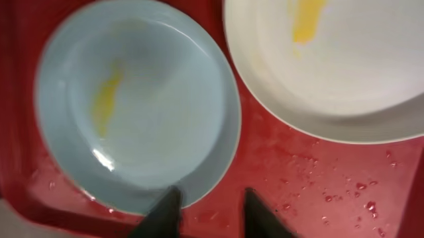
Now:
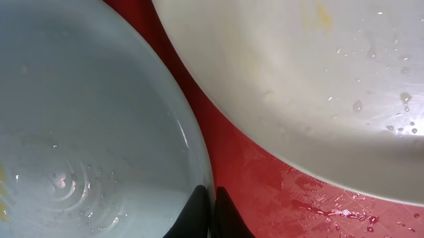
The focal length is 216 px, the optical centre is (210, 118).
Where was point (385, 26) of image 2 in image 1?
[324, 59]
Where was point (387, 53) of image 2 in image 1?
[325, 71]
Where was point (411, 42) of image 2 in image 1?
[335, 67]
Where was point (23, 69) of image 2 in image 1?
[138, 55]
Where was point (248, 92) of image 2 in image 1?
[259, 81]
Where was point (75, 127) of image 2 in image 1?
[159, 90]
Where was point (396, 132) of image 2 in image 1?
[328, 110]
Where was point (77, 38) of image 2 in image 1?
[173, 43]
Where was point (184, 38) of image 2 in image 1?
[235, 51]
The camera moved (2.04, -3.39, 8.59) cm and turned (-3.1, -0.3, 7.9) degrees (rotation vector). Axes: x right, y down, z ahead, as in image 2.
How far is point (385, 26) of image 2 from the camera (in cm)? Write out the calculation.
Same point in image 1: (324, 59)
Lens distortion: small
Without the rotation = (324, 59) rotated by (3.1, 0.3, -7.9) degrees = (317, 30)
Parallax in x = 317 - 385 = -68 px
Pixels from centre = 317 - 210 = 107 px
Depth = (focal length * move right - pixels from centre * move ahead) / parallax = (216 * 2.04 - 107 * 8.59) / (-68) = (440.64 - 919.13) / (-68) = -478.49 / (-68) = 7.0 cm
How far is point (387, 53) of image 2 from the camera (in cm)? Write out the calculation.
Same point in image 1: (325, 71)
Lens distortion: small
Without the rotation = (325, 71) rotated by (3.1, 0.3, -7.9) degrees = (320, 43)
Parallax in x = 320 - 387 = -67 px
Pixels from centre = 320 - 210 = 110 px
Depth = (focal length * move right - pixels from centre * move ahead) / parallax = (216 * 2.04 - 110 * 8.59) / (-67) = (440.64 - 944.9) / (-67) = -504.26 / (-67) = 7.5 cm
